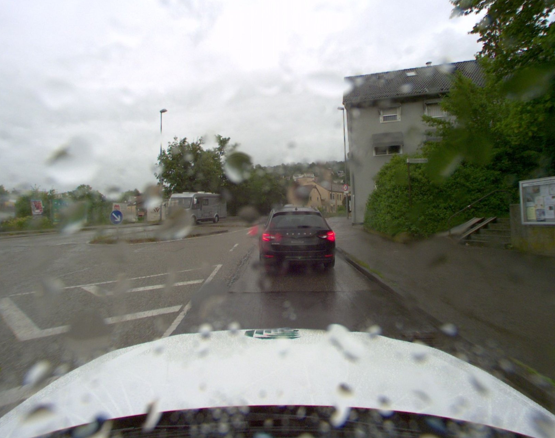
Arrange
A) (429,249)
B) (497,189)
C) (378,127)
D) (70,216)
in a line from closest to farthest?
1. (429,249)
2. (497,189)
3. (378,127)
4. (70,216)

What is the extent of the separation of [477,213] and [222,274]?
31.3 ft

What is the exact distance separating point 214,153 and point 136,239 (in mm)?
29427

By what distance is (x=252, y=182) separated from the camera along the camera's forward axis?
48.3 meters

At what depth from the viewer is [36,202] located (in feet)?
68.6

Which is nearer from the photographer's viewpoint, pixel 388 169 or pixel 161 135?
pixel 388 169

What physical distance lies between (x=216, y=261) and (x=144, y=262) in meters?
1.93

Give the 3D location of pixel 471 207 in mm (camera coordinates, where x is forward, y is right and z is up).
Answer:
(12023, 6835, 412)

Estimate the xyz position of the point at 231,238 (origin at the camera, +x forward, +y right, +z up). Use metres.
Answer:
(14.90, -2.10, -0.83)

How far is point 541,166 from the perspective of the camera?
829 centimetres

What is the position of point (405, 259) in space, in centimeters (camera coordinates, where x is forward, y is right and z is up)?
(830, 310, -96)

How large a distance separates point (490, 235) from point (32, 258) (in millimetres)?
13292

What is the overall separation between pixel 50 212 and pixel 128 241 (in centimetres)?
1407

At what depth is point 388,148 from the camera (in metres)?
20.2

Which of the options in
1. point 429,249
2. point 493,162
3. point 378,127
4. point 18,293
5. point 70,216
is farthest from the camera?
point 70,216

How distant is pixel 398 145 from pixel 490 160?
6.98 metres

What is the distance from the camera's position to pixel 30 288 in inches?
243

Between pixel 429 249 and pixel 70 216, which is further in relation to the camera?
pixel 70 216

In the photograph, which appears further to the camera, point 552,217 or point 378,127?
point 378,127

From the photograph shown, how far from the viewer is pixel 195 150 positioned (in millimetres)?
32044

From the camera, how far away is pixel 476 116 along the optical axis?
1400cm

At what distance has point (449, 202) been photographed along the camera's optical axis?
11922 mm

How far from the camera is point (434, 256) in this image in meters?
8.41
